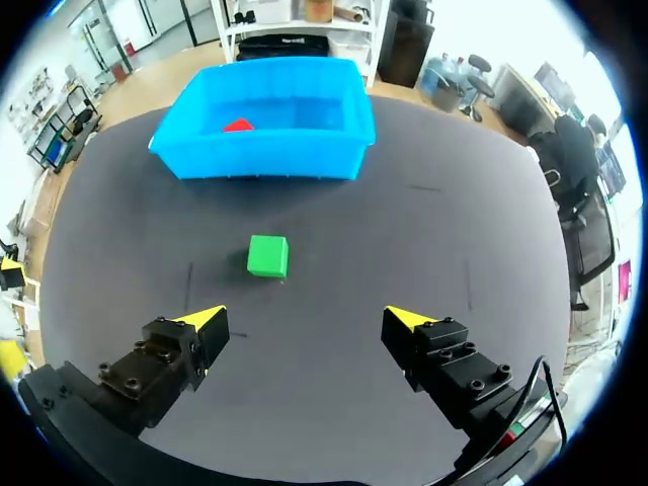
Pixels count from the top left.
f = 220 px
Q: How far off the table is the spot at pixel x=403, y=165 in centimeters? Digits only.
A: 0
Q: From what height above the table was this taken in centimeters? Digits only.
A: 20
